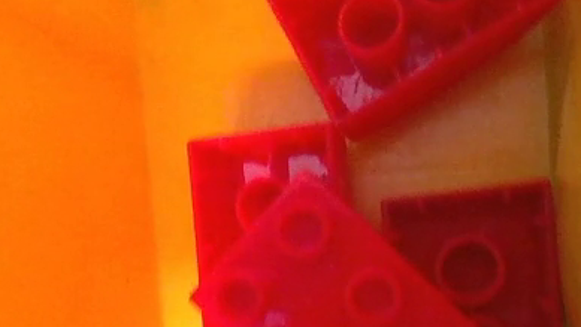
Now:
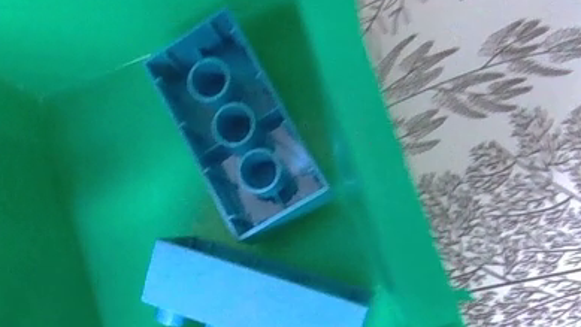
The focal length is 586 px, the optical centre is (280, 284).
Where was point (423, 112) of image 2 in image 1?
out of view
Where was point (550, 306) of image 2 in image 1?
out of view
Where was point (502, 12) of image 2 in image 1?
out of view
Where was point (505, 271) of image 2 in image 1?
out of view
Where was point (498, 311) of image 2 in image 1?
out of view
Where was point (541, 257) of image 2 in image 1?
out of view
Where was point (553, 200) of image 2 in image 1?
out of view
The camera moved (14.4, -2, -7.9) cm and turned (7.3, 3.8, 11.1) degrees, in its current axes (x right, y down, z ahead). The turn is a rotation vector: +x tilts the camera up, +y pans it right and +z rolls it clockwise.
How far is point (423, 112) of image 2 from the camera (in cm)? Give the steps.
In image 1: out of view, so can't triangulate
Depth ≈ 18.7 cm
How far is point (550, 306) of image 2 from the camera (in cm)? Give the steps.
In image 1: out of view, so can't triangulate
Depth ≈ 18.0 cm
